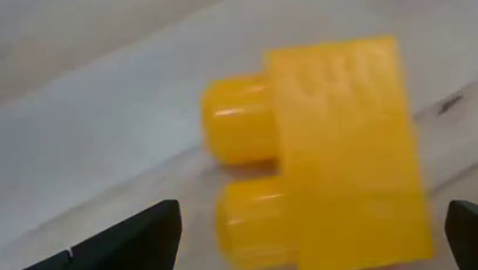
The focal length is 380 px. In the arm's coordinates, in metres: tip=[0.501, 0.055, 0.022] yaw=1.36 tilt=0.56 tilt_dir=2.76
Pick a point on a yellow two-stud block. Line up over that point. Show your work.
Yellow two-stud block: at (332, 218)
Going straight down, the gripper lands at: (318, 220)
Offset right in the picture ≈ 0.002 m
Offset up in the picture ≈ 0.000 m
Picture right, in the arm's axes = (cos(yaw), sin(yaw)) = (cos(1.36), sin(1.36)) = (0.209, 0.978)
Picture up, in the arm's axes = (-sin(yaw), cos(yaw)) = (-0.978, 0.209)
Move = offset right * picture right + offset up * picture up = 0.002 * (0.209, 0.978) + 0.000 * (-0.978, 0.209) = (0.000, 0.002) m
New position = tip + move = (0.501, 0.055) + (0.000, 0.002) = (0.501, 0.057) m
Length of the move = sqrt(0.000^2 + 0.002^2) = 0.002 m
Lined up to begin with (within 0.02 m)? 0.002 < 0.02, so yes
